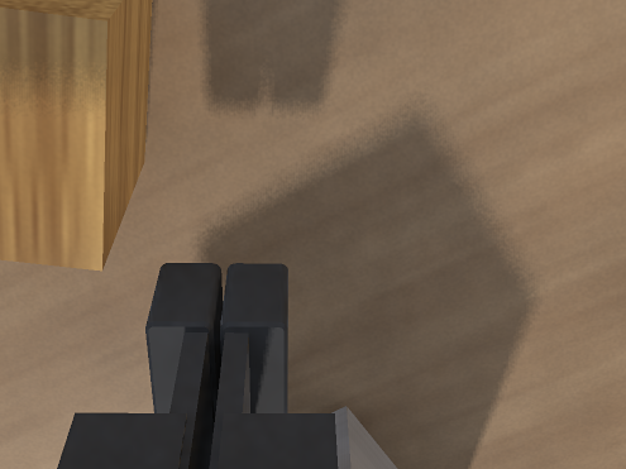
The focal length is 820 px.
[request] What's the camera's distance to the spot at pixel (509, 17)? I need it in centimetres. Just the number.
[reply] 13.0
[request] What's the camera's distance to the spot at pixel (505, 118)? I need it in centimetres. Just the number.
[reply] 13.9
[request] What's the camera's distance to the spot at pixel (482, 363)? I need it in centimetres. Just the number.
[reply] 16.6
[request] What's the camera's distance to the spot at pixel (363, 33)? I need it in centimetres. Just the number.
[reply] 13.1
[request] What's the camera's distance to the spot at pixel (395, 395)? I need it in centimetres. Just the number.
[reply] 16.9
[request] What's the camera's distance to the spot at pixel (371, 154)? I need it in centimetres. Just the number.
[reply] 14.2
[request] What is the depth value of the spot at pixel (86, 116)? I need it in centimetres. Just the number.
[reply] 10.0
